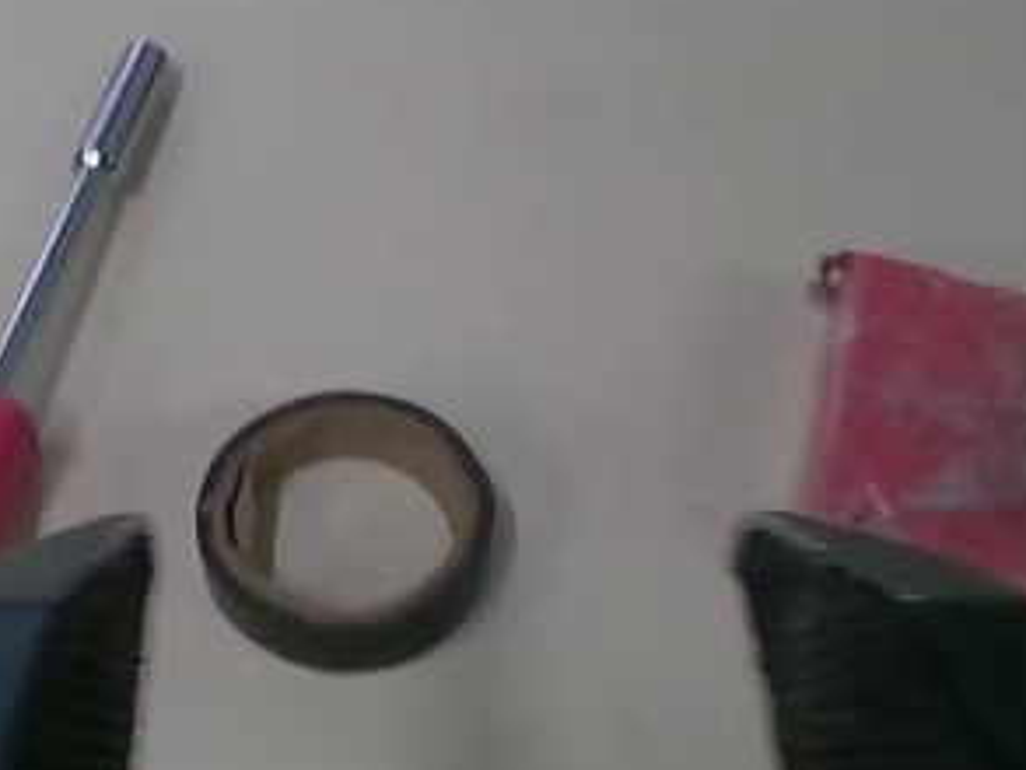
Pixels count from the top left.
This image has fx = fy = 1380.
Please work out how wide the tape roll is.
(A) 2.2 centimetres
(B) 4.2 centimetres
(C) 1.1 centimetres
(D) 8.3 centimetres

(B)

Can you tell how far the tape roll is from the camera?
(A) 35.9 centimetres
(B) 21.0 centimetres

(B)

